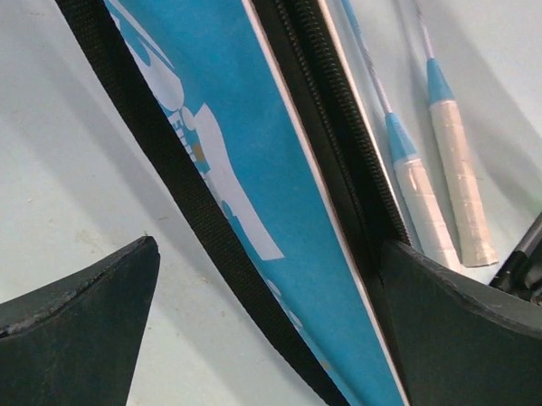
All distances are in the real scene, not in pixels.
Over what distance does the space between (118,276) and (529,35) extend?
0.55 meters

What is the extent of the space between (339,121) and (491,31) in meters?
0.44

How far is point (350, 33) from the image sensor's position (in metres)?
0.38

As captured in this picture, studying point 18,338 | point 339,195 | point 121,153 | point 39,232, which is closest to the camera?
point 18,338

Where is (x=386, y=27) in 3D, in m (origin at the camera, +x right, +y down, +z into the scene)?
(0.119, -0.181, 0.397)

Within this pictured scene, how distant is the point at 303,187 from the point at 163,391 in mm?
212

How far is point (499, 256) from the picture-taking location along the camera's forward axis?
0.39 metres

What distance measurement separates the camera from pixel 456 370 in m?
0.09

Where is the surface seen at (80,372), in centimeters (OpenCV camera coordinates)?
(-4.5, 4.0, 9.2)

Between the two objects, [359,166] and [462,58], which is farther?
[462,58]

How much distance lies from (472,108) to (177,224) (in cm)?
33.1

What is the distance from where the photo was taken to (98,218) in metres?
0.28

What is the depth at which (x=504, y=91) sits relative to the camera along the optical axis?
0.43 metres

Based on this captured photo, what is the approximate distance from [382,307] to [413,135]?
0.28 metres

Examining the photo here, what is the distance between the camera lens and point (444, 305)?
0.09m

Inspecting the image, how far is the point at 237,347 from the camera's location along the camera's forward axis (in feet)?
0.95

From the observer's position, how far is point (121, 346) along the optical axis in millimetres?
115

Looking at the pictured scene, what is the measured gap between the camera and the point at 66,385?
0.09 metres

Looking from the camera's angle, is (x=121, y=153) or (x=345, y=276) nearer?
(x=345, y=276)

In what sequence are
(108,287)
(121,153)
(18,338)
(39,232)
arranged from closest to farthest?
(18,338) → (108,287) → (39,232) → (121,153)

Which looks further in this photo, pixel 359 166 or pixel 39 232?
pixel 39 232

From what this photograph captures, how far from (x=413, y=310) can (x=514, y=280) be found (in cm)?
33.5

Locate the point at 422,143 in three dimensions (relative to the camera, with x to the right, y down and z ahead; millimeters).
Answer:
(150, -59, 384)
